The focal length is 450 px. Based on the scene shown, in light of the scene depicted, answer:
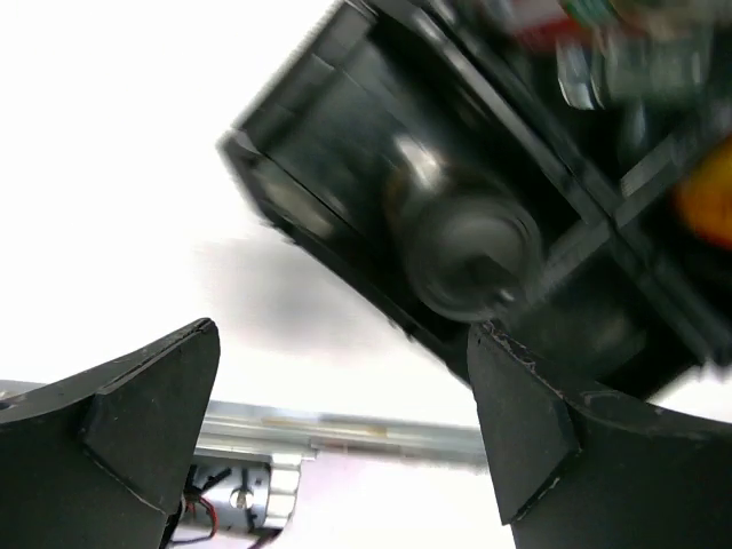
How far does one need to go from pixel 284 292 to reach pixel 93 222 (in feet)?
0.448

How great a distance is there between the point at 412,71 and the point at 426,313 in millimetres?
145

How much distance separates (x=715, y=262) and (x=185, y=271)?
0.359 meters

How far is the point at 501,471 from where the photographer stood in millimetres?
113

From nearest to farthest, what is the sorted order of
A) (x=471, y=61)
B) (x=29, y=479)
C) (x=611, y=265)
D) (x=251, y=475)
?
(x=29, y=479) → (x=471, y=61) → (x=611, y=265) → (x=251, y=475)

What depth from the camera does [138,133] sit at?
0.280 m

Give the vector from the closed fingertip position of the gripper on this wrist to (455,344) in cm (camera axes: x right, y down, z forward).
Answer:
(6.2, 2.2, 11.1)

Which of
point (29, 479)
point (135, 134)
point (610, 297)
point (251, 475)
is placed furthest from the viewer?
point (251, 475)

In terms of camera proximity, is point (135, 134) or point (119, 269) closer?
point (135, 134)

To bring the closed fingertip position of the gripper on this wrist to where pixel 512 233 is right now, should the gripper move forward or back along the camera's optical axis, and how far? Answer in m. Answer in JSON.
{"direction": "forward", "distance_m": 0.052}

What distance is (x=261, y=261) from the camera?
317 mm

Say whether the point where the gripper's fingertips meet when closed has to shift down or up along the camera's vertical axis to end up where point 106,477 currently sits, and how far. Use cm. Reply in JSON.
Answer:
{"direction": "down", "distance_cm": 2.1}

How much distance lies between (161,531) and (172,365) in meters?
0.040

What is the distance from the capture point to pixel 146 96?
0.272 metres

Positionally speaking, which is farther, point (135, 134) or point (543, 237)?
point (135, 134)

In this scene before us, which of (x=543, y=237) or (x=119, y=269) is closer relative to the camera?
(x=543, y=237)

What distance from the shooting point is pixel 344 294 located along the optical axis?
33.0 centimetres

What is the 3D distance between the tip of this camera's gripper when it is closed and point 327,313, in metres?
0.188

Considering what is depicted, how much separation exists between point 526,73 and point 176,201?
0.223 m

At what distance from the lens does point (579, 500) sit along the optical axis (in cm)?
7.3

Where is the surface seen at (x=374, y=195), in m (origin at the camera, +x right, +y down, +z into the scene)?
(0.012, -0.056, 0.301)

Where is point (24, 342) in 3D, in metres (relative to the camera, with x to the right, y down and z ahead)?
(-0.250, 0.048, 0.334)

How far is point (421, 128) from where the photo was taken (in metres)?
0.285

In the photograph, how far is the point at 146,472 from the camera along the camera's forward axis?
0.327 feet

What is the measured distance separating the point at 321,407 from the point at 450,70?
0.888 ft

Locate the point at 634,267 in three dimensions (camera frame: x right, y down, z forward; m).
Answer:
(0.154, -0.007, 0.248)

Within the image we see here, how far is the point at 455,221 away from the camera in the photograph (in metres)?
0.201
